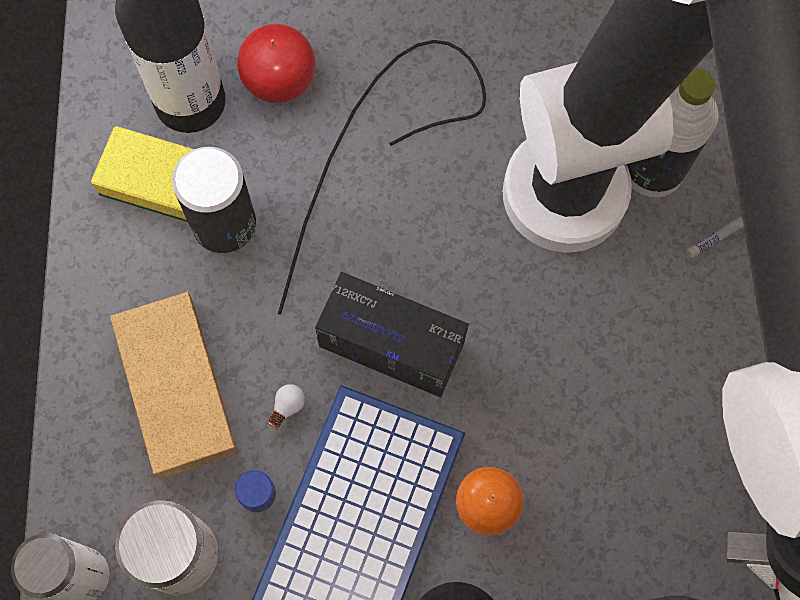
Say the depth of the pen at (715, 237). In millimetres, please. Use a full sentence.

From the viewpoint of this photo, the pen at (715, 237) is 1188 millimetres away.

Find out if the bulb at (286, 404) is farther than 800 millimetres from the camera
(Y/N)

Y.

Compute the depth of the bottle at (686, 138) in camera coordinates. In millimetres, please. Use a full sentence.

The bottle at (686, 138) appears at a camera distance of 1083 millimetres.

